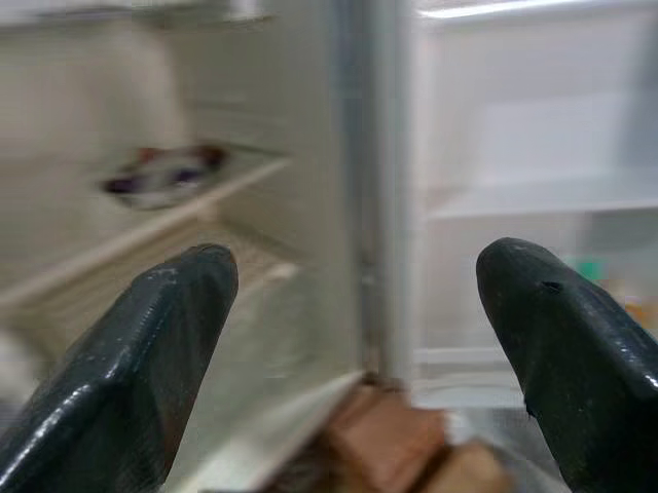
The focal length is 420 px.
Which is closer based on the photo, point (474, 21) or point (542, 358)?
point (542, 358)

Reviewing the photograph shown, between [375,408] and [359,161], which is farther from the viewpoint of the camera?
[375,408]

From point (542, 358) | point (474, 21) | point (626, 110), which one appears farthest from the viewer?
point (626, 110)

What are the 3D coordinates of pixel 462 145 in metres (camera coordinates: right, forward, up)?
(0.155, 0.504, 0.119)

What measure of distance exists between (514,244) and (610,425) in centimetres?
4.3

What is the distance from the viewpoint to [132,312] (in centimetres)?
6.5

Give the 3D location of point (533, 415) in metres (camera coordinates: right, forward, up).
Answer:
(0.039, 0.081, -0.033)

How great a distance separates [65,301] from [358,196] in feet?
1.455

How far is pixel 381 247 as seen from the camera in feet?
1.854

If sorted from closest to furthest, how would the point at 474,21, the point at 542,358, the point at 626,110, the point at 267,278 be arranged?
1. the point at 542,358
2. the point at 474,21
3. the point at 626,110
4. the point at 267,278

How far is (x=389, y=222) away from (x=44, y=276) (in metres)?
0.373

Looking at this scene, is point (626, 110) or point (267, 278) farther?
point (267, 278)

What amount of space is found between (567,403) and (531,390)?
1.1 cm

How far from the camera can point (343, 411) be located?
801 millimetres

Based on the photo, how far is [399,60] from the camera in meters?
0.395

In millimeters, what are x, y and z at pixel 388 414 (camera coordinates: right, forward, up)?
(103, 782, -317)

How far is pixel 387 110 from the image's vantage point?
1.468ft

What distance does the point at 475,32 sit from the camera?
1.400ft

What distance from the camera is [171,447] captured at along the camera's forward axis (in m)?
0.073

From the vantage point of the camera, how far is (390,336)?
25.52 inches

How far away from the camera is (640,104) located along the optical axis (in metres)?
0.462

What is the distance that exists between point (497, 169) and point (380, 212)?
5.94 inches
